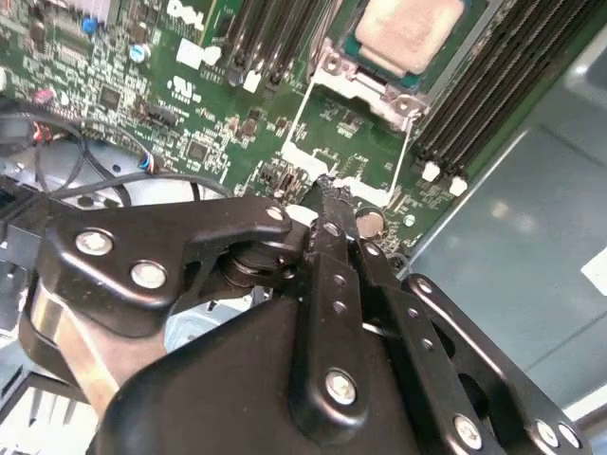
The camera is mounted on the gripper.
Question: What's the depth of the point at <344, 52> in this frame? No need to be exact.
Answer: 20 centimetres

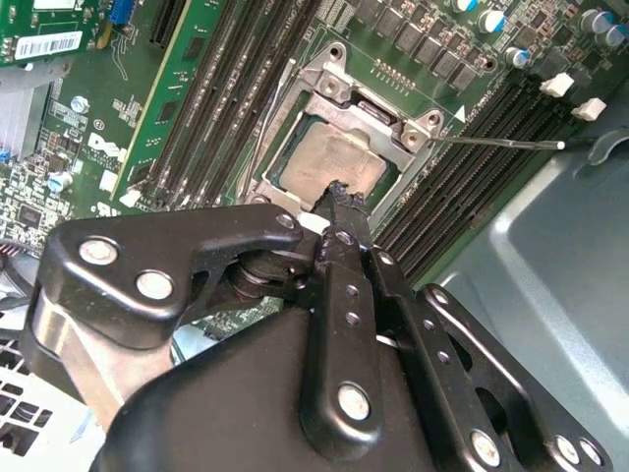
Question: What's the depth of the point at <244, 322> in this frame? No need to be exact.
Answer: 26 centimetres

